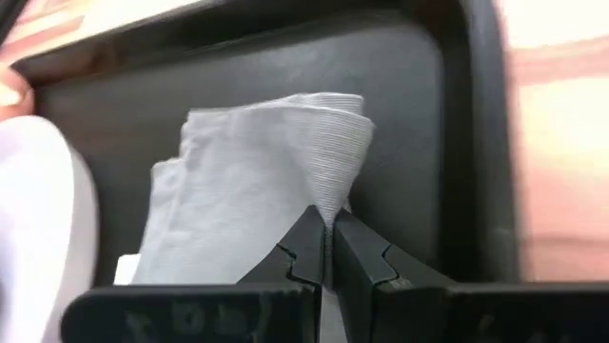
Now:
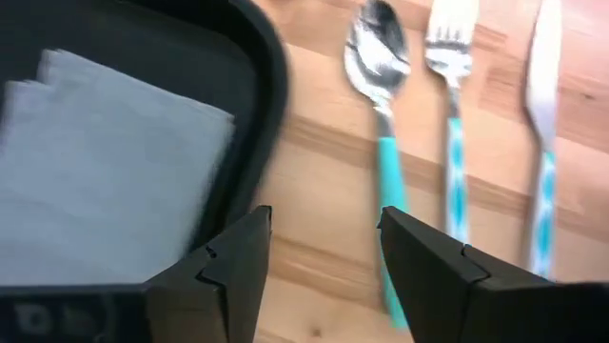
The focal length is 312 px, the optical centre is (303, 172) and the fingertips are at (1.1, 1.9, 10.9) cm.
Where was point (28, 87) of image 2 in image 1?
[166, 165]
